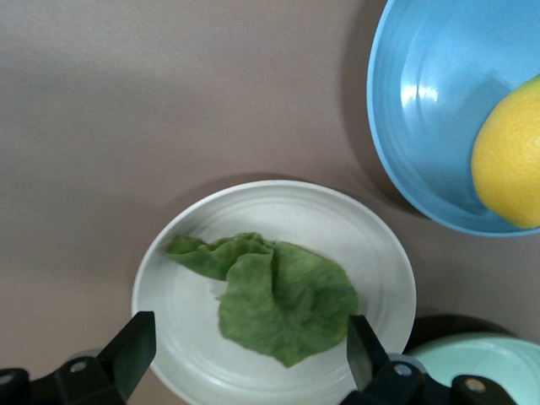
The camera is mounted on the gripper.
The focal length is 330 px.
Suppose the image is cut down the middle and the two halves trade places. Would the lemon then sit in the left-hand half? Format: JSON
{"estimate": "yes"}
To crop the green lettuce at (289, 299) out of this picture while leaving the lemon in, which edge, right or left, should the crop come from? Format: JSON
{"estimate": "left"}
